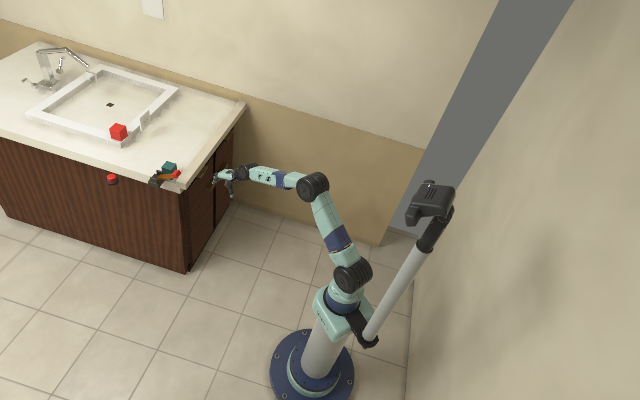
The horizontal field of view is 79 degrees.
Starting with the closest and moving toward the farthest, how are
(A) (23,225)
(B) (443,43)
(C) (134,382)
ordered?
(B) (443,43)
(C) (134,382)
(A) (23,225)

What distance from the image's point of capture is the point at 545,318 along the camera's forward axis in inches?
47.14

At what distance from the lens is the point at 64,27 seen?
232.1 centimetres

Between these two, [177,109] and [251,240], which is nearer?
[177,109]

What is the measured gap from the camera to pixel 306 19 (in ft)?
6.417

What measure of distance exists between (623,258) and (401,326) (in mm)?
1724

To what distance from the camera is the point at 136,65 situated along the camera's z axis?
7.790 ft

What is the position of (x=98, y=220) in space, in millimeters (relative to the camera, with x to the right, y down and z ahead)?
(-1302, 120, 2305)

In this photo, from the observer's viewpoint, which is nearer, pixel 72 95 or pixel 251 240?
pixel 72 95

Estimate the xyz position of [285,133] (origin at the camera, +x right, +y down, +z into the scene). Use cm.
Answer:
(-21.6, -41.6, 245.1)

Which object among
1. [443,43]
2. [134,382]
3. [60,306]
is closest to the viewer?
[443,43]

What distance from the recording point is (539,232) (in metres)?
1.381

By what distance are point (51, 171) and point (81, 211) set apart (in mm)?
294

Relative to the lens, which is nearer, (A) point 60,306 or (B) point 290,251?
(A) point 60,306

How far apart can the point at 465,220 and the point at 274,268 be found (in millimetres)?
1265

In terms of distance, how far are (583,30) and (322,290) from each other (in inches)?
57.73

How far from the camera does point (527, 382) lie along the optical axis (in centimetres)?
118.7

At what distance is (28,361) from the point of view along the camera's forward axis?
1991 mm

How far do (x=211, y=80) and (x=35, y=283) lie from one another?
5.119 feet

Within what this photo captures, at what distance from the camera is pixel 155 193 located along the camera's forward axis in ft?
6.591

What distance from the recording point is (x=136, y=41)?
226.9cm

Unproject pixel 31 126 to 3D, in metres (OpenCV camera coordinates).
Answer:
(-1.402, -0.357, 1.906)

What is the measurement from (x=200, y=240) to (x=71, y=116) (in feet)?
3.206
